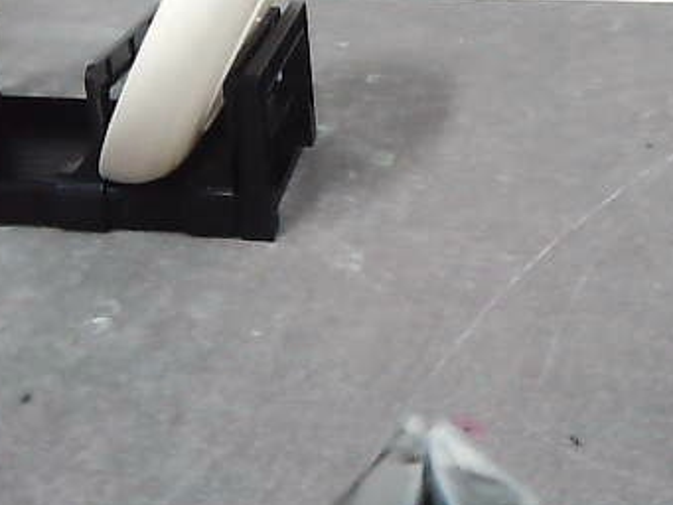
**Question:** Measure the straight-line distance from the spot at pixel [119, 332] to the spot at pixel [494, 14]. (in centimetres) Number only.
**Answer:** 45.1

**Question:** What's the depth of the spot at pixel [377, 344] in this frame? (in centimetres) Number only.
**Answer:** 34.7

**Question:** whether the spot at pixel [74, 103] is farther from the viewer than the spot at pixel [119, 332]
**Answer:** yes

